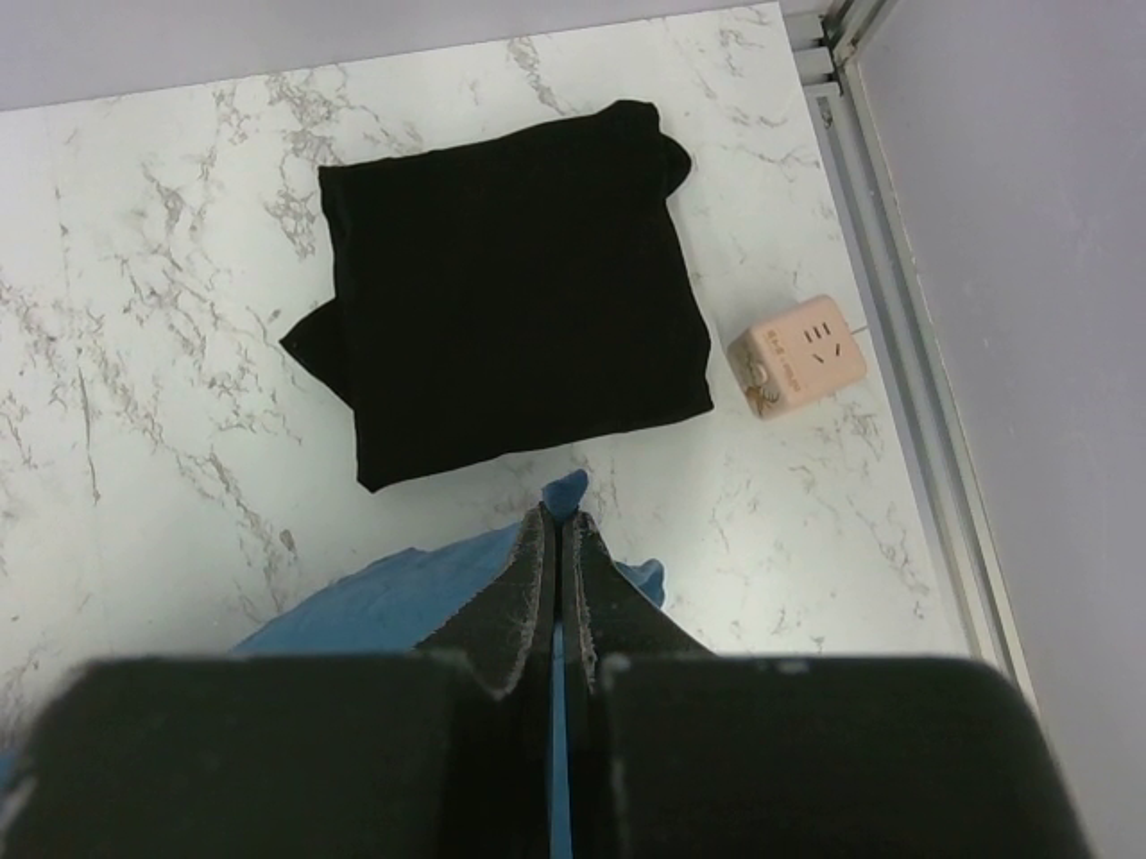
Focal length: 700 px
Please work out how wide the peach cube socket is.
I'd estimate 7.5cm.

For the folded black t-shirt, is its width over 20cm?
Yep

Quick one: depth of the peach cube socket?
41.2cm.

Please report the distance between the lens and the folded black t-shirt.
Close to 42.8cm.

